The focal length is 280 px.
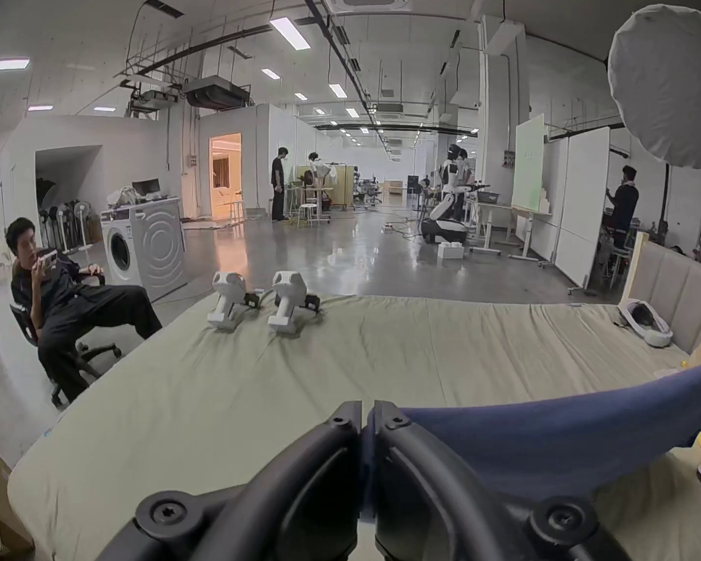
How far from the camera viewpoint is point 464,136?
603.8 cm

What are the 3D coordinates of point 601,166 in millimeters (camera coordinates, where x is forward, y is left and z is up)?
(1878, -2512, 1188)

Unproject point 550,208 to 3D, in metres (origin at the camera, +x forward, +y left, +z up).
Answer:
(3.194, -2.836, 1.052)

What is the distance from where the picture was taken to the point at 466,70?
16.860 feet

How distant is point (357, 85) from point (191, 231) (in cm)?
547.2

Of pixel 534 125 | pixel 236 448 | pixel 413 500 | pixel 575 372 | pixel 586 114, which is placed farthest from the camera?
pixel 586 114

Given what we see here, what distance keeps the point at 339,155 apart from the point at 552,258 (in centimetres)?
579.8

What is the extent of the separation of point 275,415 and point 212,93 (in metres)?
7.095

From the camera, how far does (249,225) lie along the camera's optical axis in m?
5.840

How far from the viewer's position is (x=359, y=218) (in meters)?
6.276

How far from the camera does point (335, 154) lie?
700.8 cm

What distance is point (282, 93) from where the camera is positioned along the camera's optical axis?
6.311 meters

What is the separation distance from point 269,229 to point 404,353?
5020 mm

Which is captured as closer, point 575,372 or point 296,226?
point 575,372

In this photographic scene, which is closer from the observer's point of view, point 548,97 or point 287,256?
point 287,256

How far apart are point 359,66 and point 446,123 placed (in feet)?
9.242

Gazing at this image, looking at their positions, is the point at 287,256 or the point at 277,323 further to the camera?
the point at 287,256

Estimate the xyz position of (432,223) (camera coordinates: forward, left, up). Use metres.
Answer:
(4.085, -1.254, 0.889)

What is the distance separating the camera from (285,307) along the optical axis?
0.841 meters

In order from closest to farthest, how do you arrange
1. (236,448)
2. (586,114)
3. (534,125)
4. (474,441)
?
(474,441), (236,448), (534,125), (586,114)

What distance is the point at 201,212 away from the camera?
6931mm

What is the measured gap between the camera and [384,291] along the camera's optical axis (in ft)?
8.230

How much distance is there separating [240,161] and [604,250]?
7.902m
